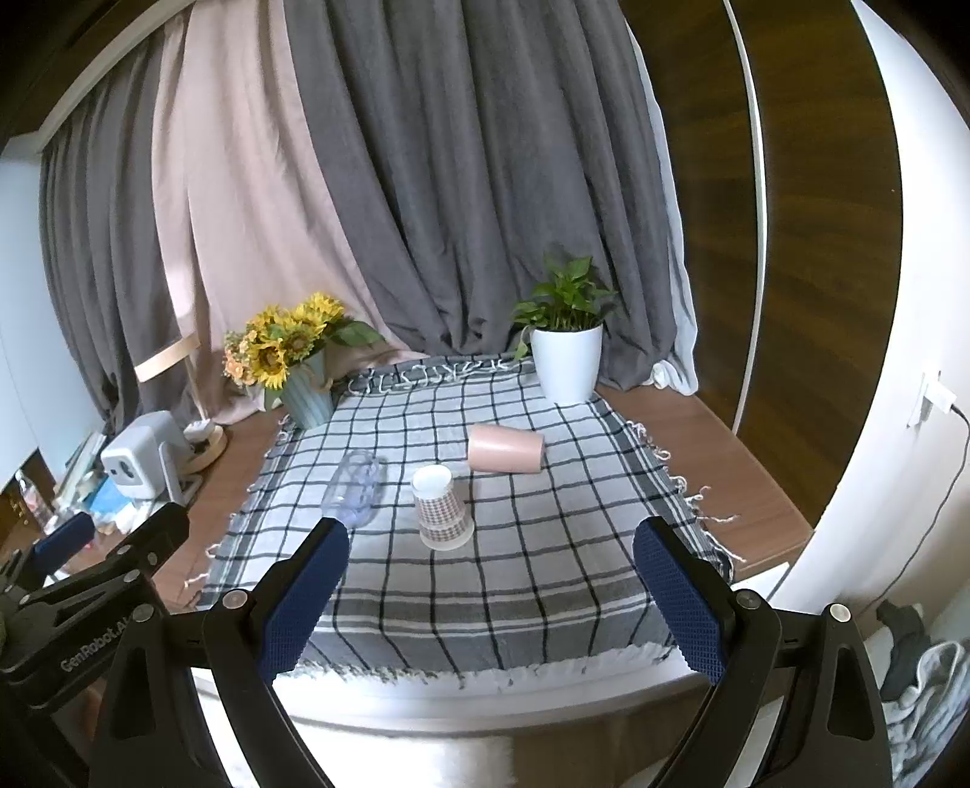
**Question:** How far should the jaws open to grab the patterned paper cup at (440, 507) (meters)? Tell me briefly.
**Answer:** 0.06 m, roughly.

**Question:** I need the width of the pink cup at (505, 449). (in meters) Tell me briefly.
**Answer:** Just about 0.07 m.

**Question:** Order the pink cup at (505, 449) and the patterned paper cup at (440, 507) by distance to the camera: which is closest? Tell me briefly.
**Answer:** Pretty sure it's the patterned paper cup.

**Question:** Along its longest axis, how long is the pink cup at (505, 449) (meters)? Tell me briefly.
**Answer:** Looks like 0.11 m.

